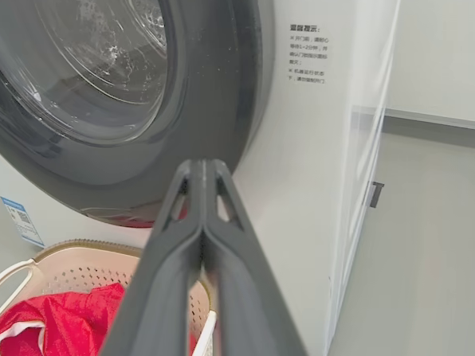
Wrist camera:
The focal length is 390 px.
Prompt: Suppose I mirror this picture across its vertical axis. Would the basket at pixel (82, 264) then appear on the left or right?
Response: Right.

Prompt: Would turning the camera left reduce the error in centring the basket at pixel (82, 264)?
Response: Yes.

